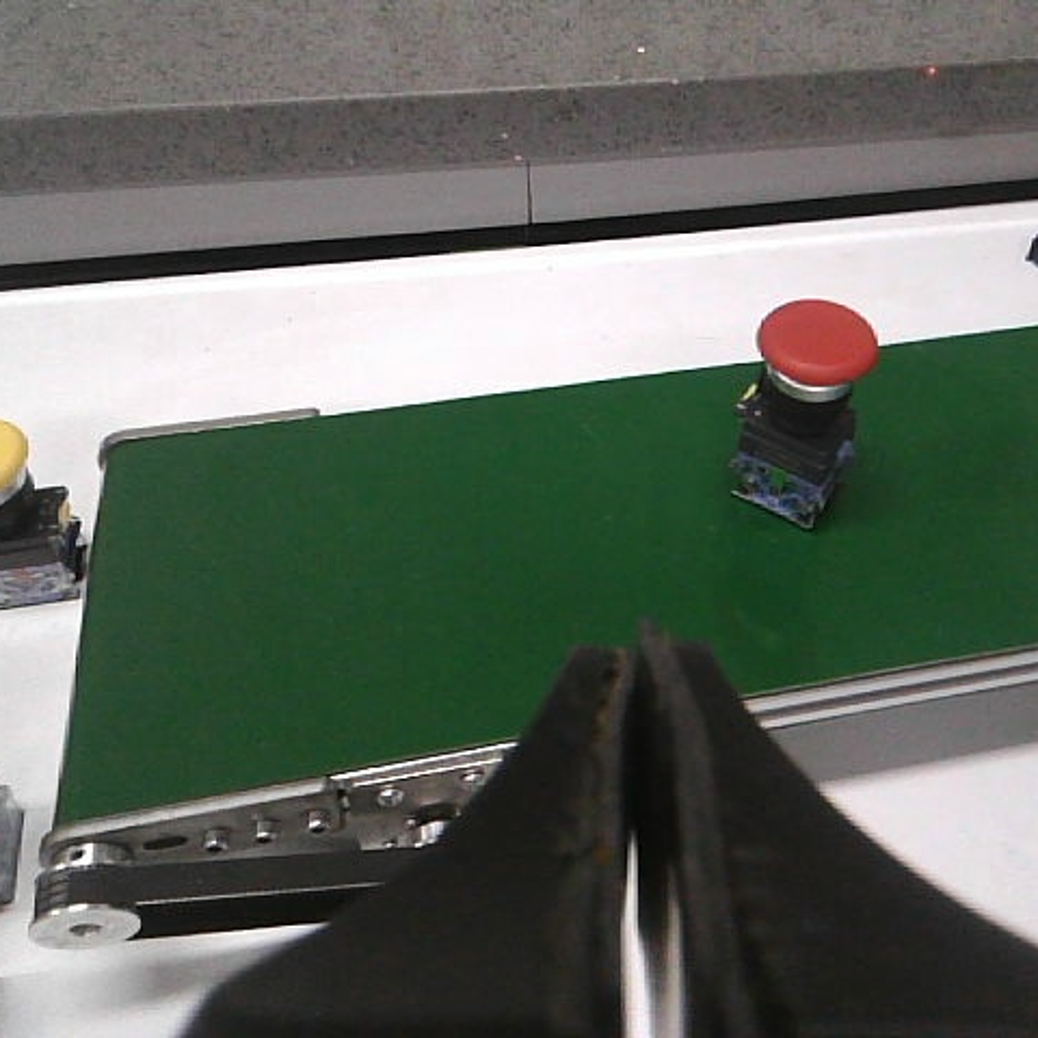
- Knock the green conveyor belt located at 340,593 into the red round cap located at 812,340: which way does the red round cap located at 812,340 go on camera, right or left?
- right
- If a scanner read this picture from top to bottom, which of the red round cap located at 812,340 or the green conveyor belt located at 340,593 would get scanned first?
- the red round cap
